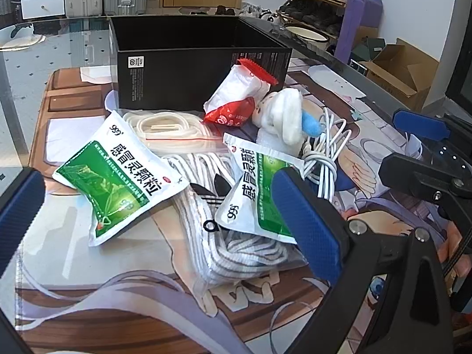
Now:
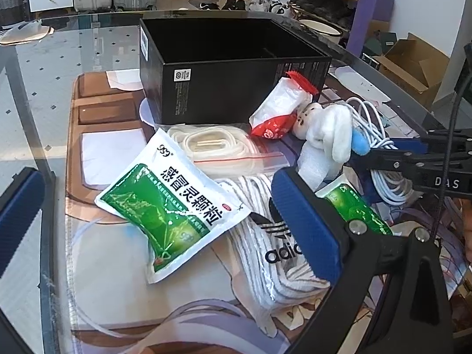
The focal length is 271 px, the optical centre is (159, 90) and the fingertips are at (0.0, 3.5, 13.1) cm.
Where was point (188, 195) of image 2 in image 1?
[132, 168]
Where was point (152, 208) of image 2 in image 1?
[99, 178]
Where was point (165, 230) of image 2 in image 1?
[107, 197]
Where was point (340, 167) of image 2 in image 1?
[293, 151]
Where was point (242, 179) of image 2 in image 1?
[190, 156]
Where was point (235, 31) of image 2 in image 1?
[197, 26]
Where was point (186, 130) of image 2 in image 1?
[141, 114]
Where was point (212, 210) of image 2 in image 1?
[152, 181]
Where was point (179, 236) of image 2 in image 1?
[119, 203]
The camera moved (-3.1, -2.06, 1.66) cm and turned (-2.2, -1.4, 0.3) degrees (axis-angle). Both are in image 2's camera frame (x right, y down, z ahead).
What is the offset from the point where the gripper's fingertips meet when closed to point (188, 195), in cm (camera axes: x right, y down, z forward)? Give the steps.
Same point in image 1: (132, 168)
Lens distortion: small
Corrected for the turn = (132, 168) rotated by (2.2, 1.4, -0.3) degrees = (139, 157)
Disparity in x = 139 - 188 = -49 px
Pixels from centre = 139 - 159 = -20 px
Depth = (focal length · move right - pixels from centre · move ahead) / disparity = (271 · (-3.1) - (-20) · 1.66) / (-49) = (-840.1 - (-33.2)) / (-49) = -806.9 / (-49) = 16.5 cm
Right of the camera ≈ 1.8 cm
Down from the camera ≈ 6.8 cm
From the fingertips = (right, down, depth) - fingertips = (1.8, 6.8, 16.5) - (0.0, 3.5, 13.1) = (1.8, 3.3, 3.4) cm
If I closed now, would that point be between the fingertips? no
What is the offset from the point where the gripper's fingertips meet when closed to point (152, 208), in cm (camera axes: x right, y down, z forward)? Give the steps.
Same point in image 1: (99, 178)
Lens distortion: too large to triangulate
Depth by eye ≈ 15.5 cm
Right of the camera ≈ -0.4 cm
Down from the camera ≈ 7.2 cm
From the fingertips = (right, down, depth) - fingertips = (-0.4, 7.2, 15.5) - (0.0, 3.5, 13.1) = (-0.4, 3.7, 2.4) cm
If I closed now, would that point be between the fingertips? no
